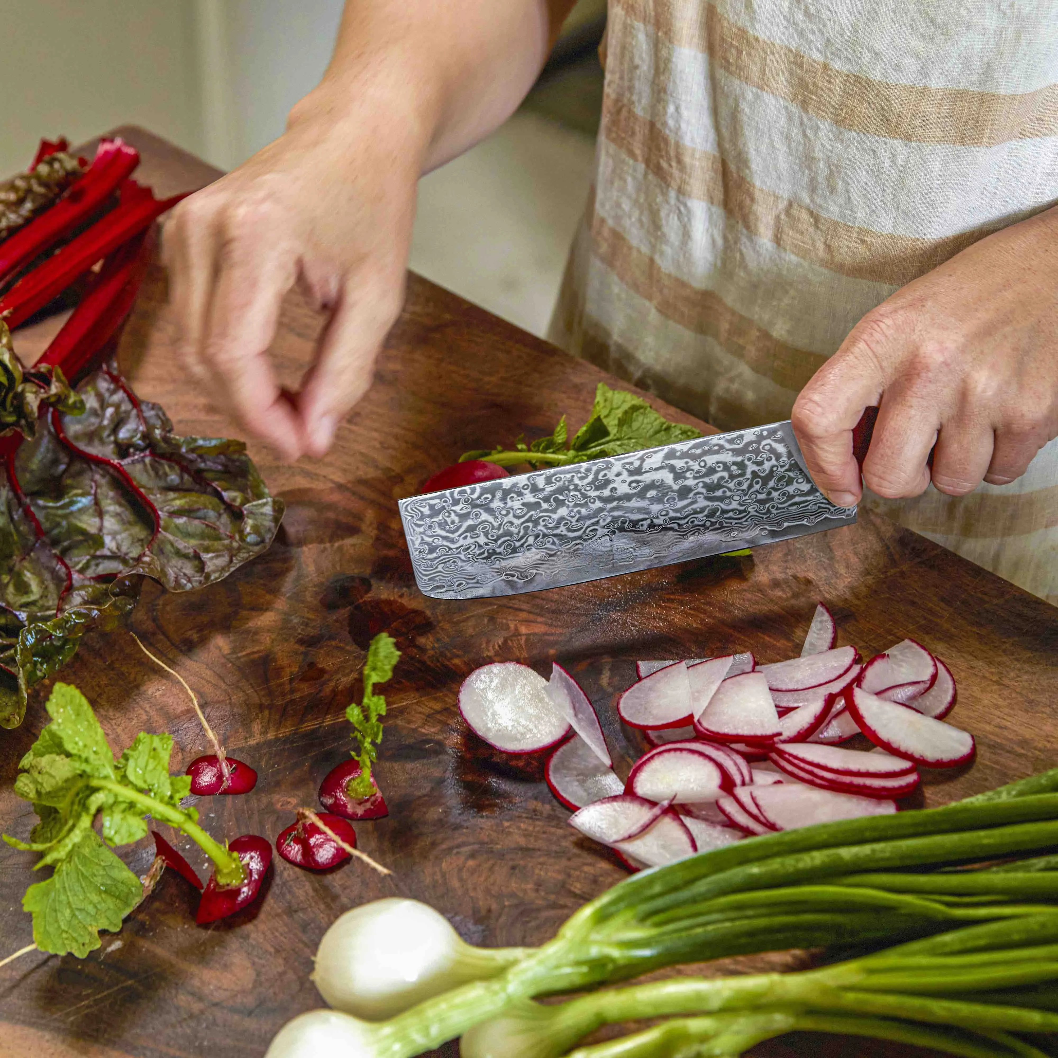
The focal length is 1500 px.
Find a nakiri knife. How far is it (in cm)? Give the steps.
Location: (616, 513)
Edges: (410, 548), (854, 507)
Span in pixels = sqrt((854 - 410)^2 + (548 - 507)^2) = 446 px
Physical span: about 17.0 cm
Distance from the camera = focal length * physical span / span in pixels = 1500 * 17.0 / 446 = 57.2 cm
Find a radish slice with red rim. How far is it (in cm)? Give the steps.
Location: (814, 805)
Edges: (757, 804), (895, 807)
Span in pixels = sqrt((895 - 757)^2 + (807 - 804)^2) = 138 px
Physical span: about 4.7 cm
Distance from the camera = focal length * physical span / span in pixels = 1500 * 4.7 / 138 = 51.1 cm
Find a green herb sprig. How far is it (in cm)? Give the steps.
Location: (370, 712)
Edges: (358, 797), (383, 632)
Span in pixels = sqrt((383 - 358)^2 + (797 - 632)^2) = 167 px
Physical span: about 5.6 cm
Distance from the camera = focal length * physical span / span in pixels = 1500 * 5.6 / 167 = 50.3 cm
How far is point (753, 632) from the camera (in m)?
0.575
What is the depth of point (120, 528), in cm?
61.0
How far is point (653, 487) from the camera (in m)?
0.568
